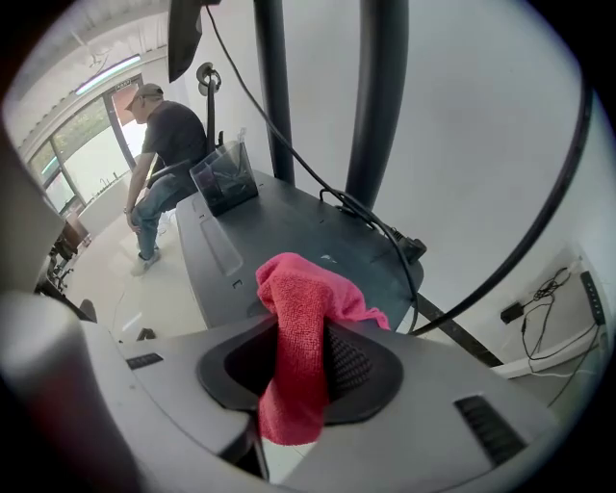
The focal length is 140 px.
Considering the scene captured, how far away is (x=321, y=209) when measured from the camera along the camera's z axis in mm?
227

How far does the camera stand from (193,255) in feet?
0.59

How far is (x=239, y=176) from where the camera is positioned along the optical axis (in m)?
0.25

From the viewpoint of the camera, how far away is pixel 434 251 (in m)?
0.47

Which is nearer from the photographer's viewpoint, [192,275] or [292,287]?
[292,287]

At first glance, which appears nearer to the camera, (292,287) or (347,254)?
(292,287)

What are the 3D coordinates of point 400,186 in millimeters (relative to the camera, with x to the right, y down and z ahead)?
(362, -218, 458)

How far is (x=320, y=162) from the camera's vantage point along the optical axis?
2.176 feet

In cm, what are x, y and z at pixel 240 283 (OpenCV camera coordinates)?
(-7.2, 4.4, 15.6)

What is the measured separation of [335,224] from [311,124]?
64.4 centimetres

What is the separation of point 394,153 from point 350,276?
51.0 centimetres

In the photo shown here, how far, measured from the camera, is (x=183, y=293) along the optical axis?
91.1cm

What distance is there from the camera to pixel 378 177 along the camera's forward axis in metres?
0.18

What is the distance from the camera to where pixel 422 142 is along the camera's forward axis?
1.046 feet

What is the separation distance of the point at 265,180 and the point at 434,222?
582 mm

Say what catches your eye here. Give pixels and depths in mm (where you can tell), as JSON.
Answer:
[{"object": "cable", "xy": [371, 217]}, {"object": "pink cloth", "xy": [301, 332], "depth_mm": 88}, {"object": "clear box", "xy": [224, 178]}]

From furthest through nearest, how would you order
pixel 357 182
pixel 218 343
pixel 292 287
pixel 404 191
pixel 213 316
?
1. pixel 404 191
2. pixel 357 182
3. pixel 213 316
4. pixel 292 287
5. pixel 218 343

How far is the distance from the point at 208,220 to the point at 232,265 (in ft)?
0.37
